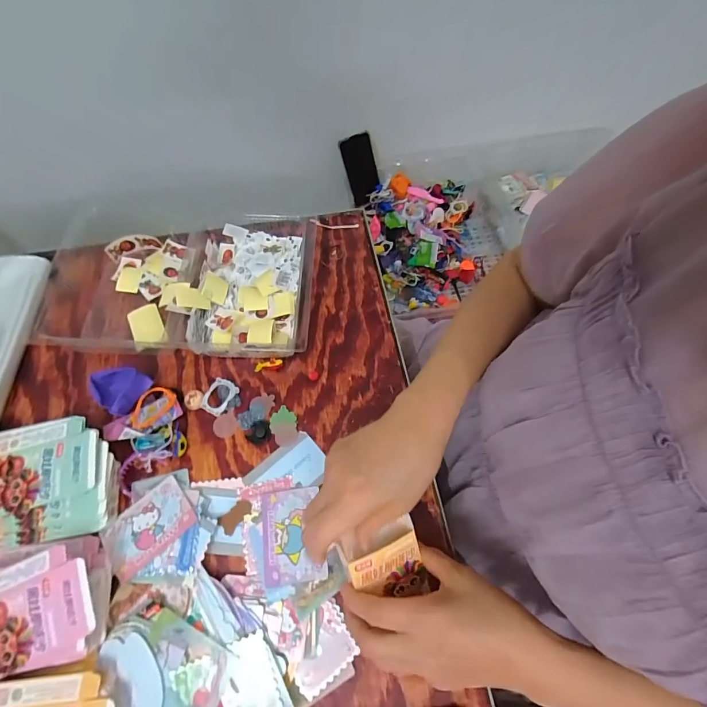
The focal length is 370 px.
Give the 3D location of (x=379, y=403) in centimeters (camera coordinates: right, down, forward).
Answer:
(3.1, 6.1, 45.5)

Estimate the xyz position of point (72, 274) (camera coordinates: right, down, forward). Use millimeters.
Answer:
(-402, -114, 528)

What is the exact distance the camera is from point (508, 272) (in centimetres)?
38.0

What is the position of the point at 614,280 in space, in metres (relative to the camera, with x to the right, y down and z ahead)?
(0.157, -0.044, 0.222)

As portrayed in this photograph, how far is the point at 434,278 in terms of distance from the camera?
2.847 feet

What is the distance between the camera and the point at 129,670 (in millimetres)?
337

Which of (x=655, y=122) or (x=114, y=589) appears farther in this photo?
(x=114, y=589)

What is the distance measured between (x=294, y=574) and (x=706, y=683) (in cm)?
30.4

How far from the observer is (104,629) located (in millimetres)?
343

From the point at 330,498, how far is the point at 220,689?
0.738ft

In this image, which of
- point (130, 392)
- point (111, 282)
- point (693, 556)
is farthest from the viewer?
point (111, 282)

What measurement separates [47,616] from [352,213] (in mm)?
582

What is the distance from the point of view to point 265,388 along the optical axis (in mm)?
458

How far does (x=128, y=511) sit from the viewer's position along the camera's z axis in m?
0.398

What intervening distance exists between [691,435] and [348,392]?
0.324m

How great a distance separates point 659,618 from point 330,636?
0.912 ft

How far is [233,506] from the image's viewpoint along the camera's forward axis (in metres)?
0.402

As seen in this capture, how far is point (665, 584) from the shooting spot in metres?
0.190

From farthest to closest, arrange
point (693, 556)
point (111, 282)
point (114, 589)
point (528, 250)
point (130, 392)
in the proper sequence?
point (111, 282), point (130, 392), point (114, 589), point (528, 250), point (693, 556)

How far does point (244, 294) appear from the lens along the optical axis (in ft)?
1.576

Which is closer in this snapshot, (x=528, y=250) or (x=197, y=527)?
(x=528, y=250)

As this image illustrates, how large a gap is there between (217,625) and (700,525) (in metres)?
0.384

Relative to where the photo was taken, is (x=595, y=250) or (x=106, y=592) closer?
(x=595, y=250)
